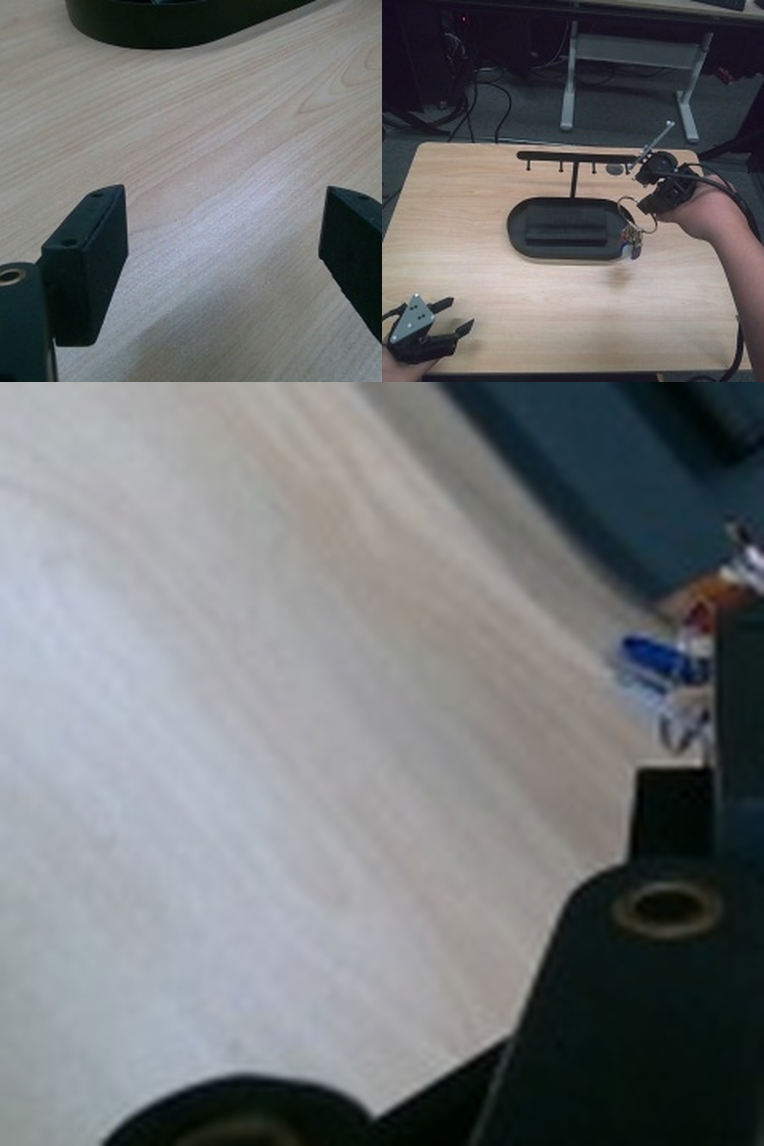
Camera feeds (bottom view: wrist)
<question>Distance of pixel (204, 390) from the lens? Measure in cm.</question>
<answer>Estimated at 32.4 cm.</answer>
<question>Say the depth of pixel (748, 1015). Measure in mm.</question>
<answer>Its depth is about 64 mm.</answer>
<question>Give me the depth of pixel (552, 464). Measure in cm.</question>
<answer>Depth: 31.5 cm.</answer>
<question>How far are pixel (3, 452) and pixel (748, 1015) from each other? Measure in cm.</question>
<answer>That's roughly 29.7 cm.</answer>
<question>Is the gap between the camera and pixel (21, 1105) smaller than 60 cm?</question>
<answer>Yep.</answer>
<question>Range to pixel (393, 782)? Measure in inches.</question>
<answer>Roughly 12.7 in.</answer>
